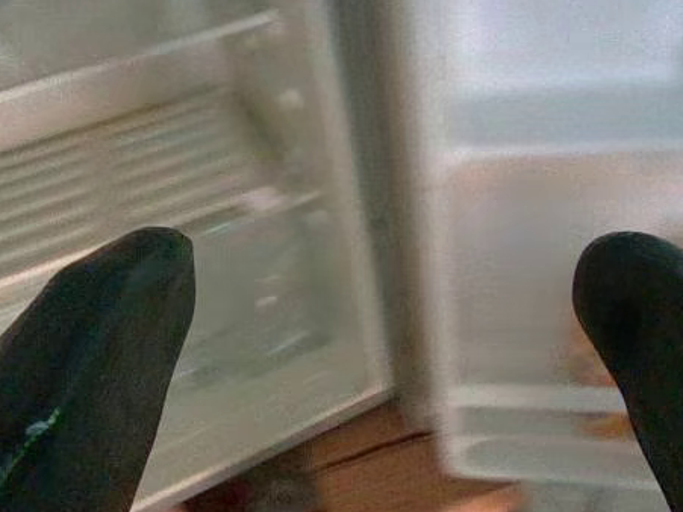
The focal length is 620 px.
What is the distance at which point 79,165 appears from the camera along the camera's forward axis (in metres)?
0.66

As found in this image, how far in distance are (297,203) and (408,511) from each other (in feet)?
1.10

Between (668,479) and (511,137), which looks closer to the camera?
(668,479)

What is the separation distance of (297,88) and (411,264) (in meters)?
0.17

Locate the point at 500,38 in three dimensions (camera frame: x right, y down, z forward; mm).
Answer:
(97, -133, 370)

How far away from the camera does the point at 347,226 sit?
0.50 meters

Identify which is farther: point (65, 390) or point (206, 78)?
point (206, 78)

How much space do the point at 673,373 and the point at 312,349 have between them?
680mm

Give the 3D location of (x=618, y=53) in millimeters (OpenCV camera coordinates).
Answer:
(168, -123, 367)

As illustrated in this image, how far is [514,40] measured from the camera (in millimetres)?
370

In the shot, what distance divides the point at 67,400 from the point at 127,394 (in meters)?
0.01

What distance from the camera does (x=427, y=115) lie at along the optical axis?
337 mm

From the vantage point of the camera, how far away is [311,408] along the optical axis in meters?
0.70

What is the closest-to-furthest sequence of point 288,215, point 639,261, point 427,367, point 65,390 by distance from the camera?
point 65,390 → point 639,261 → point 427,367 → point 288,215

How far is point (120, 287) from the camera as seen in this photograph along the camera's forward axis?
0.247 ft

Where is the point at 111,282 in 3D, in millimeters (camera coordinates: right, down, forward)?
(-28, 3, 75)

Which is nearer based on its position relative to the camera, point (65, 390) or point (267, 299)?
point (65, 390)

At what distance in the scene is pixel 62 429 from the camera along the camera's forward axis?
0.202ft

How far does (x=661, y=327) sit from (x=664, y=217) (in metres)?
0.41

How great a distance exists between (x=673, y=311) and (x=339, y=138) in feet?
1.24

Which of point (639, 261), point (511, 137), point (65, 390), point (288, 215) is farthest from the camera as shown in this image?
point (288, 215)

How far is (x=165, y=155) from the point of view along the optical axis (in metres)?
0.66

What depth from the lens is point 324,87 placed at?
1.357ft
